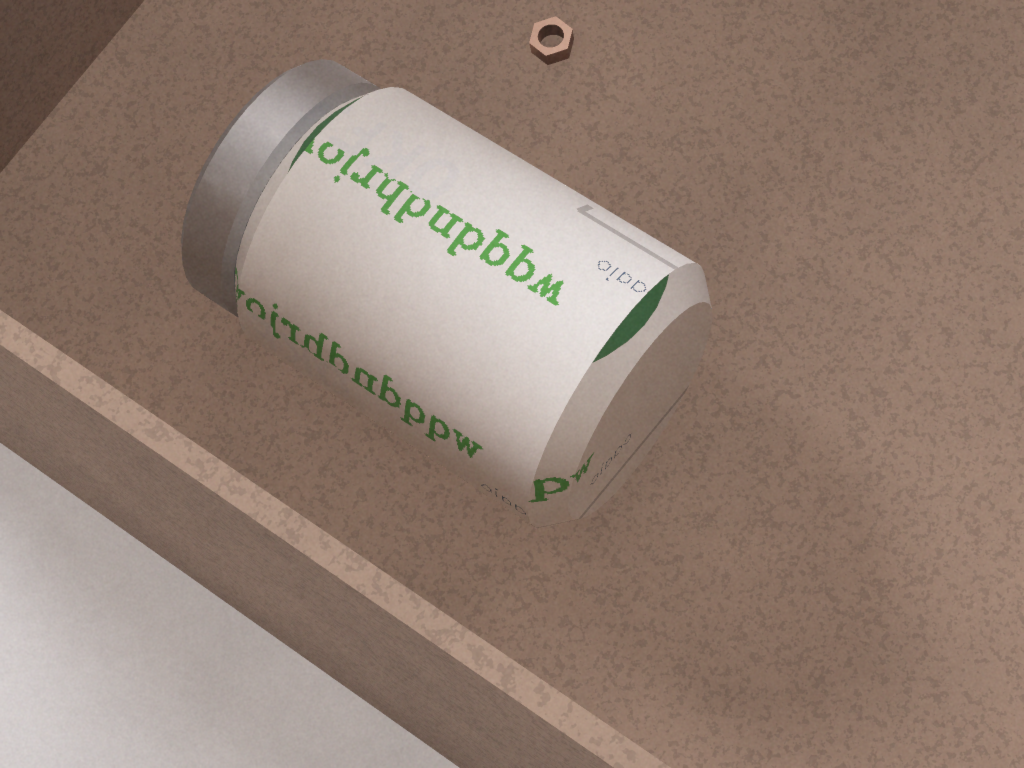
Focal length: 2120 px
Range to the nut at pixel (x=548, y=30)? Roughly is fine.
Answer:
Around 52 cm.
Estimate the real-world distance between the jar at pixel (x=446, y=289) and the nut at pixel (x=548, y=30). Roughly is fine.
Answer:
Around 11 cm.
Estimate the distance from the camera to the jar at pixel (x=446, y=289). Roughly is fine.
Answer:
Around 43 cm.
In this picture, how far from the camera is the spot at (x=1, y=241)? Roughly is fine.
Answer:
Around 52 cm.
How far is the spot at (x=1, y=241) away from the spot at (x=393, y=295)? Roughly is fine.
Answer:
Around 13 cm.
